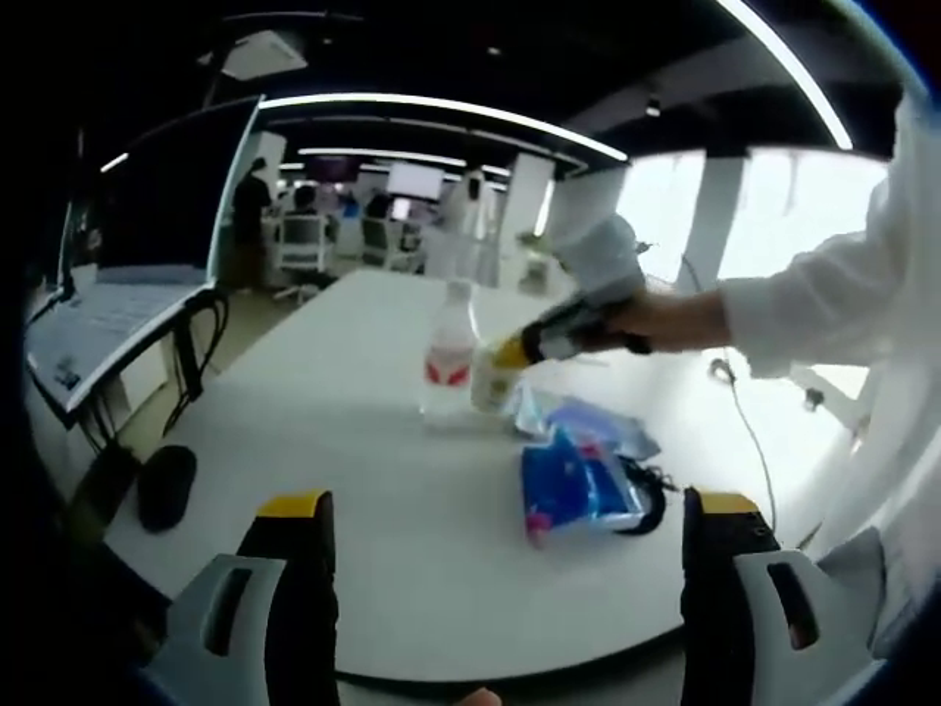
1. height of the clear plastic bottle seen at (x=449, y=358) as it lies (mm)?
164mm.
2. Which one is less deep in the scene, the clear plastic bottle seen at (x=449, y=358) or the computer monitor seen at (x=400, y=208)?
The clear plastic bottle.
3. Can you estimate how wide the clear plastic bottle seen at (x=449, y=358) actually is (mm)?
51mm.
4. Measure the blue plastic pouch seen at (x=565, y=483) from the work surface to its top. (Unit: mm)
46mm.
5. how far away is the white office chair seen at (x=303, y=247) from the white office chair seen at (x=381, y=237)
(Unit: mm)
739mm.
